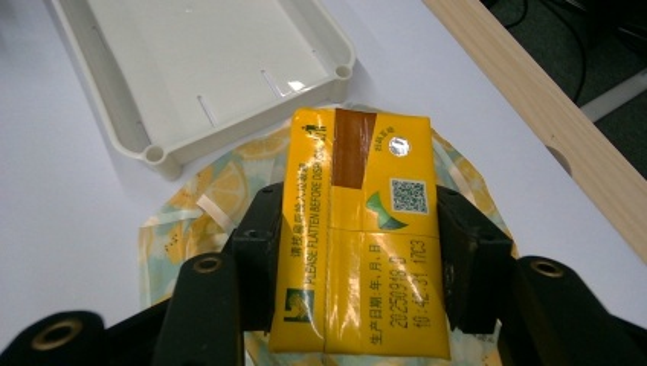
Compare the yellow drink carton at (360, 229) with pixel (620, 124): which one is closer to the camera?
Answer:
the yellow drink carton at (360, 229)
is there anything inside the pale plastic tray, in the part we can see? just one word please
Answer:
no
What is the depth value of pixel (278, 295)?
Answer:
78mm
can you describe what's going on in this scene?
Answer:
a black two-fingered gripper is positioned around a yellow carton printed with chinese text, a qr code and a date stamp. beneath it is a cloth with a yellow and pale green fruit pattern on a white surface, with an off-white plastic tray behind. a wooden edge and some dark cables show at the top right.
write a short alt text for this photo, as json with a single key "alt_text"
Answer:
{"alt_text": "a yellow carton between two black gripper fingers, above a patterned cloth and next to a pale plastic tray"}
